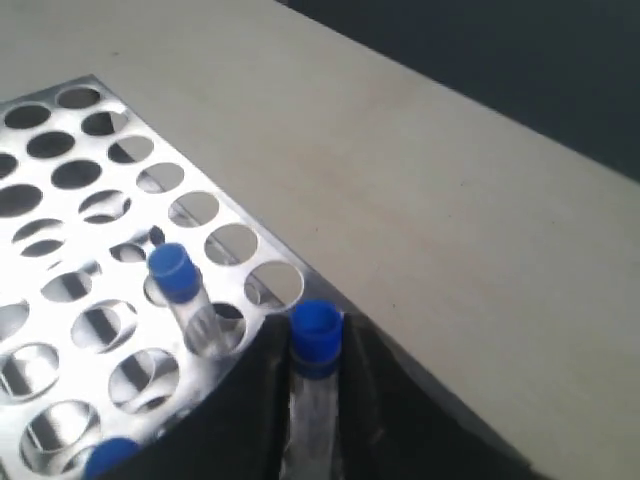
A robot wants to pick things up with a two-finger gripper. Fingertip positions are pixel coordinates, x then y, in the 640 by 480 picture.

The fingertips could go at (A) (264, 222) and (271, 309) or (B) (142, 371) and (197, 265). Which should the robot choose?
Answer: B

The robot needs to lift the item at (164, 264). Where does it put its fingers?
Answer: [[133, 272], [246, 364]]

